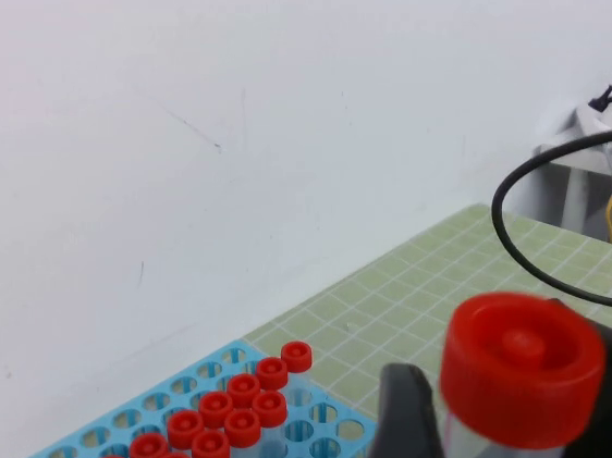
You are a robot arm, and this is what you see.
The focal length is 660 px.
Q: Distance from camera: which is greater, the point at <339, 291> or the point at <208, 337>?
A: point at <339, 291>
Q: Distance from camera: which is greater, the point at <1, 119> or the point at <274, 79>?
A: point at <274, 79>
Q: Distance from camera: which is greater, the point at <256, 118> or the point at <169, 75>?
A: point at <256, 118>
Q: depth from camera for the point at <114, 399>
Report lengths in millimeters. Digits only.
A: 665
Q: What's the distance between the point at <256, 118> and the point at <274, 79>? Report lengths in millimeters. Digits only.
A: 44
